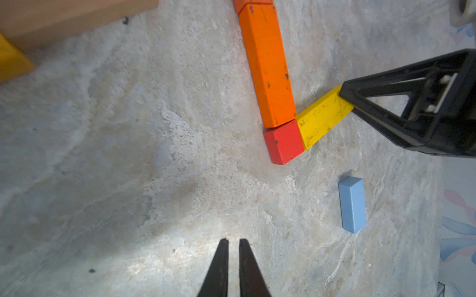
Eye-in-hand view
At what distance from the camera does the blue block located at (351, 187) appear in centimetres? Leave out the unit.

20.0

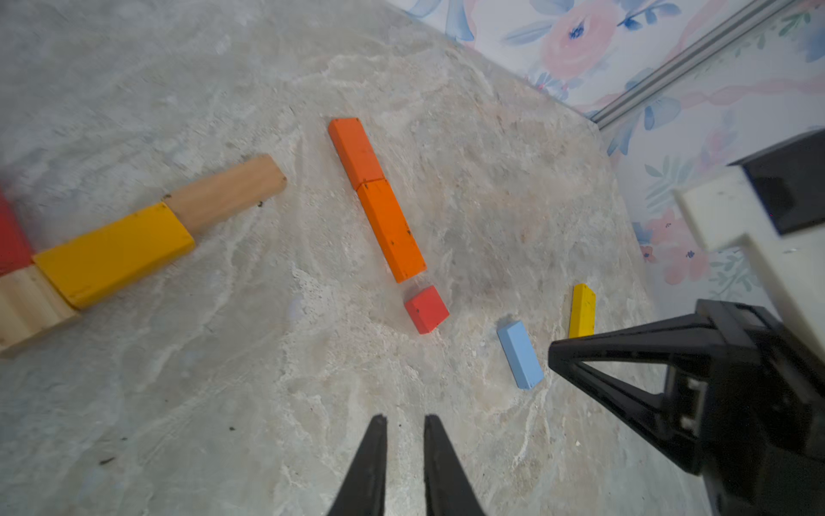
At what distance from the camera does the red slab located at (428, 312) appear in centimetres? Leave out the unit.

25.3

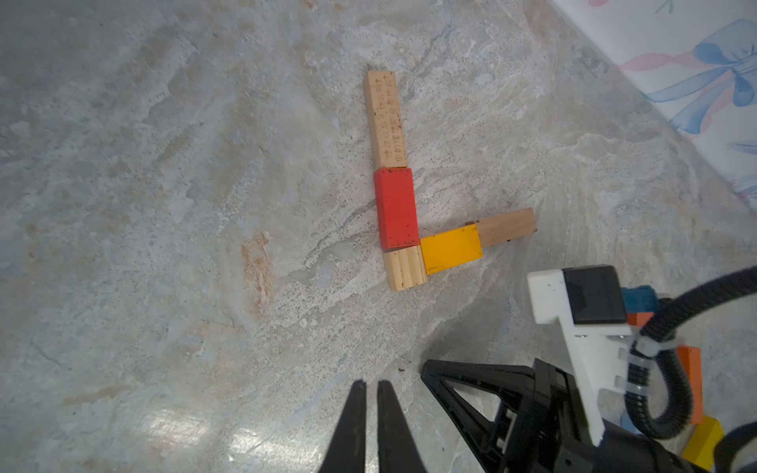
At what distance from the camera does the yellow block located at (450, 248) appear in centimetres? Leave out the unit.

22.9

